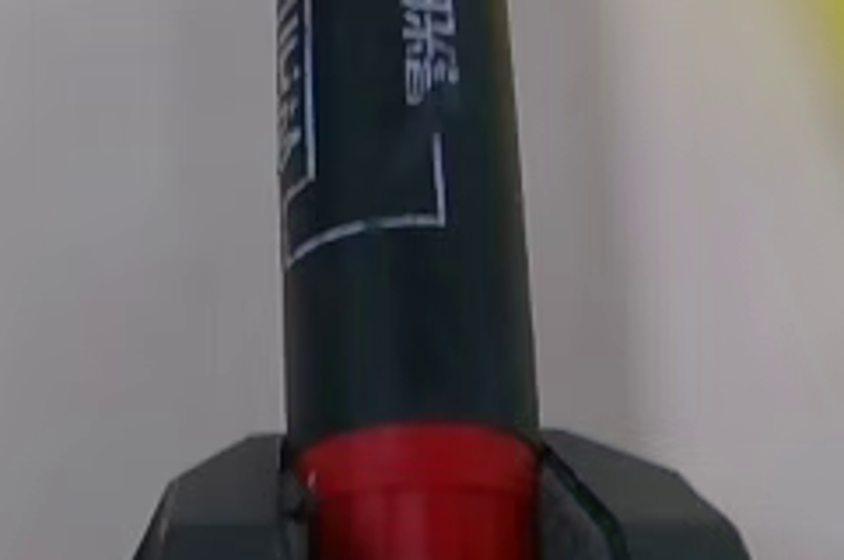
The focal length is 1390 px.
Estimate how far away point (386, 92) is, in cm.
9.7
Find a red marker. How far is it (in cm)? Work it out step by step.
Pixel: (376, 99)
Endpoints: (285, 259), (523, 249)
Size in pixels = √((523 - 285)² + (259 - 249)²) = 238 px
Real size ≈ 1.6 cm
Distance = focal length × real size / size in pixels = 1390 × 1.6 / 238 = 9.3 cm
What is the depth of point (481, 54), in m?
0.100
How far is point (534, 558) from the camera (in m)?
0.088
